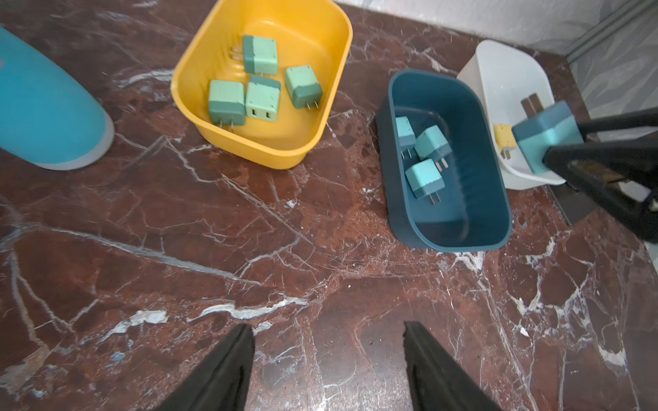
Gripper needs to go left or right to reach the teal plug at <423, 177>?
Right

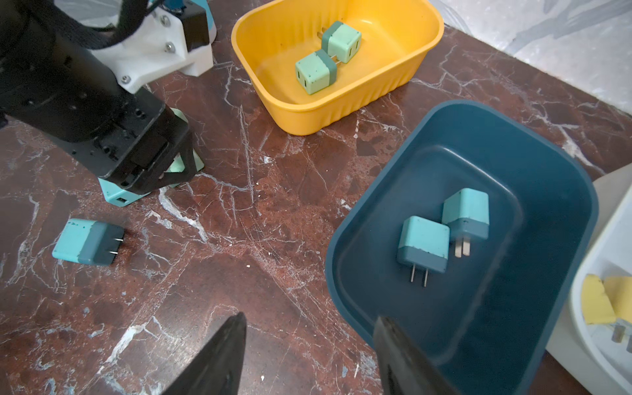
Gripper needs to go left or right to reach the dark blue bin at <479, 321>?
Right

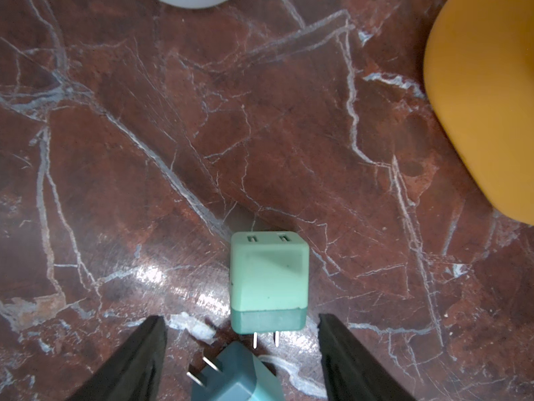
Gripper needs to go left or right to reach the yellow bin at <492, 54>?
Right

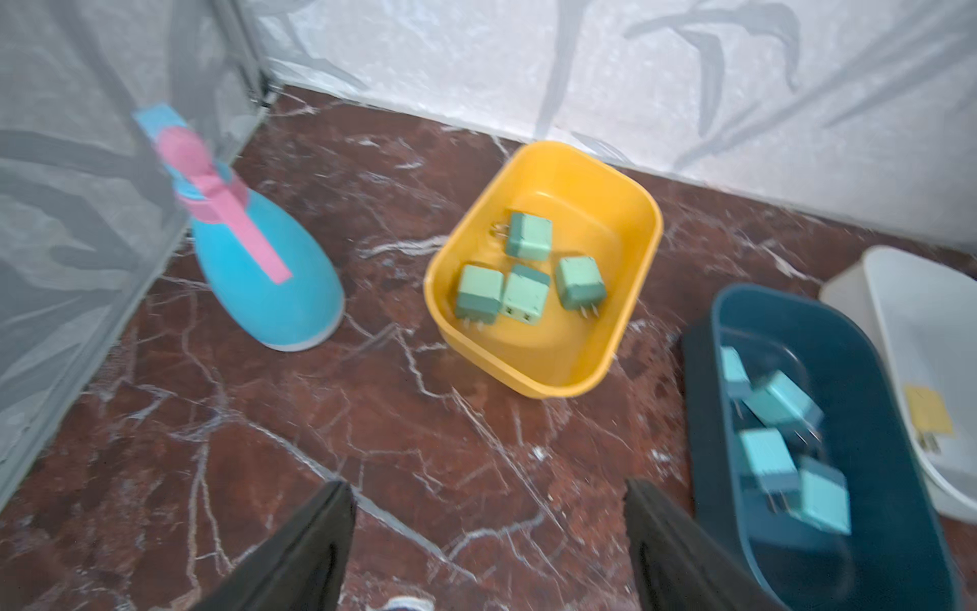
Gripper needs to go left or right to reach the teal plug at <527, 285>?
Right

